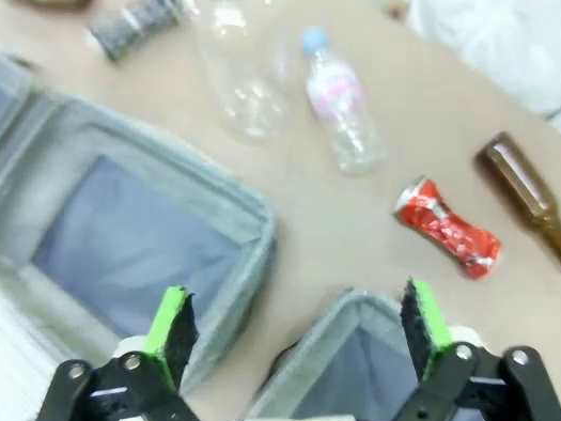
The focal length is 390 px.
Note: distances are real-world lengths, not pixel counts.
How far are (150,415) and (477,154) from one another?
0.456 meters

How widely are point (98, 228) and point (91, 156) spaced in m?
0.088

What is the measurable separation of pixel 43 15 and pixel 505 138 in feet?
2.275

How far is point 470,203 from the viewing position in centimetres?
41.8

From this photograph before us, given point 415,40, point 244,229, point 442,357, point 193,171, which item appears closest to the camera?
point 442,357

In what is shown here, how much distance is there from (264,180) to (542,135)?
1.223ft

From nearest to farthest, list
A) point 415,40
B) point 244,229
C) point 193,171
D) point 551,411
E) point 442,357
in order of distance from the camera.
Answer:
point 551,411, point 442,357, point 193,171, point 244,229, point 415,40

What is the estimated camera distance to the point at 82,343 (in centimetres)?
34.6

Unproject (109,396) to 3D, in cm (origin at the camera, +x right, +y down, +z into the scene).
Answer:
(-4.5, 4.9, 8.8)

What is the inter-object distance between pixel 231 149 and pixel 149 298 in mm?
193

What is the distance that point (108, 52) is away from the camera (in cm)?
43.3

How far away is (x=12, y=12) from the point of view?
504 millimetres

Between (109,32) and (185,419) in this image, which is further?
(109,32)

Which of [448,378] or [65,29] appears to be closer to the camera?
[448,378]

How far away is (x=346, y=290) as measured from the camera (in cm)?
39.9

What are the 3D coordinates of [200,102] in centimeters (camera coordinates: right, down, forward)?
(-9.7, -13.1, 45.3)

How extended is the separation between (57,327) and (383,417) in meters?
0.352

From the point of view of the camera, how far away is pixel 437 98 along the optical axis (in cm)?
44.3

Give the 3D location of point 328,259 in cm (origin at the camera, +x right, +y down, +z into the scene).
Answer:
(5.1, 5.2, 41.3)

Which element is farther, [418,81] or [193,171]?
[418,81]

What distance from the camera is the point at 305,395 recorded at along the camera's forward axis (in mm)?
377

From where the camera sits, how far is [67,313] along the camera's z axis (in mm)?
377

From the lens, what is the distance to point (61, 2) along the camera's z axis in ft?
1.525
